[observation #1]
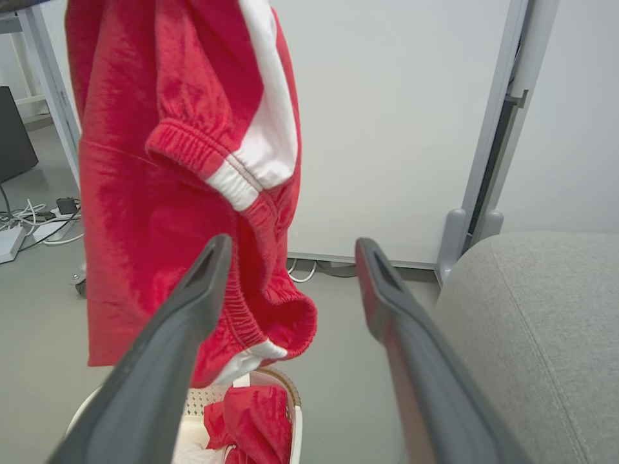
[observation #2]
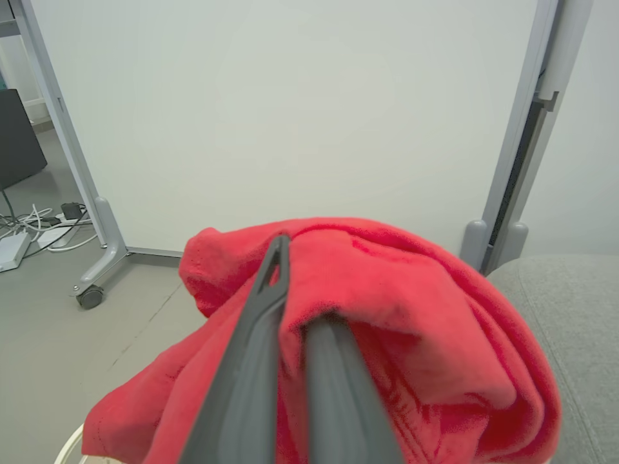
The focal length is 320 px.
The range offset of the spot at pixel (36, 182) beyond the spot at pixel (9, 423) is 107cm.
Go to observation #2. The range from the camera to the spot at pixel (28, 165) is 169cm.
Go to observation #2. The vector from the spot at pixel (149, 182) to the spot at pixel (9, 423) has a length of 57cm.
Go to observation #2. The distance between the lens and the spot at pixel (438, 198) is 67cm.
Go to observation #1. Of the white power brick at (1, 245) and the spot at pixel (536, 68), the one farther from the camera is the white power brick at (1, 245).
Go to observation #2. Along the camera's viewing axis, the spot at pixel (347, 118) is 61cm out.
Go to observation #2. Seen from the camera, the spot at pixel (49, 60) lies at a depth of 65cm.
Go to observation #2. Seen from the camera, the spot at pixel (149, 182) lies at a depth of 77cm.
